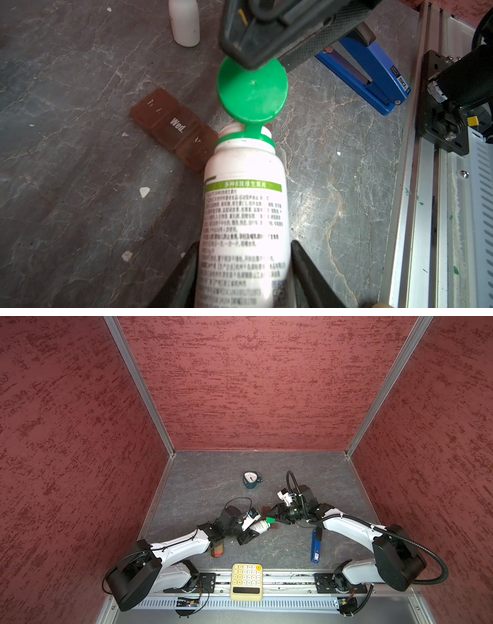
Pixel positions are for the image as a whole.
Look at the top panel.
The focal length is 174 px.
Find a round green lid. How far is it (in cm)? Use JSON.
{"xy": [252, 90], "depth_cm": 9.3}
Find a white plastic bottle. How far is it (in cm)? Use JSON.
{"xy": [244, 208], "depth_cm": 7.9}
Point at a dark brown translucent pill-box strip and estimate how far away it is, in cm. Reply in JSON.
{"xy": [171, 125], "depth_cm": 16.2}
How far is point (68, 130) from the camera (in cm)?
16.7
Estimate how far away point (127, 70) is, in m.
0.203
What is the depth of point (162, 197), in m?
0.160
